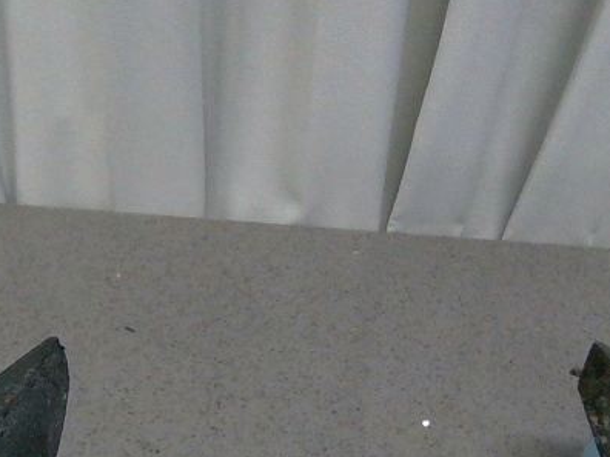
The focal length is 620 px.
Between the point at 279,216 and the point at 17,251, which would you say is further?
the point at 279,216

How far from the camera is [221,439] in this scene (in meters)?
0.418

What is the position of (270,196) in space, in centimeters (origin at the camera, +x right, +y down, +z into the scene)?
(-3.8, -3.4, 65.8)

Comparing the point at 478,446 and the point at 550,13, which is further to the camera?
the point at 550,13

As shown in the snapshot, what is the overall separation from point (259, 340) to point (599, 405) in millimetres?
423

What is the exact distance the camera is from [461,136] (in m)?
0.614

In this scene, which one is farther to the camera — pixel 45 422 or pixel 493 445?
pixel 493 445

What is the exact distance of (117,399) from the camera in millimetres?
437

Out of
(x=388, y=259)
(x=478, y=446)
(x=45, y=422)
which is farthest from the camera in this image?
(x=388, y=259)

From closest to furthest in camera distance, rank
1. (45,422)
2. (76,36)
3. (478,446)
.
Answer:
(45,422) < (478,446) < (76,36)

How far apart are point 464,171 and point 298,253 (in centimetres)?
18.8

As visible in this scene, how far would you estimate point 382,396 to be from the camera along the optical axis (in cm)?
47.0

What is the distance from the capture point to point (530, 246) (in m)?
0.676

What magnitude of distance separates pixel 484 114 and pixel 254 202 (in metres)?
0.246

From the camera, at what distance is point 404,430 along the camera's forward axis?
1.459ft

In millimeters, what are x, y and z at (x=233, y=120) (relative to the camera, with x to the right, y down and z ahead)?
(-72, -107, 615)

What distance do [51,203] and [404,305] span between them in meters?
0.387

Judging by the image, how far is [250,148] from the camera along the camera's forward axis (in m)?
0.630

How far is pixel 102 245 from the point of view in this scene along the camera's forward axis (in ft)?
1.963

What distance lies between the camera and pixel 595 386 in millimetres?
99

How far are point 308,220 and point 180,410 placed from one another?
0.288 meters

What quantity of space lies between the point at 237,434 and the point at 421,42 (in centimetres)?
38.7

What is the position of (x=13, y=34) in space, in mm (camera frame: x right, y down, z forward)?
(-272, -181, 558)
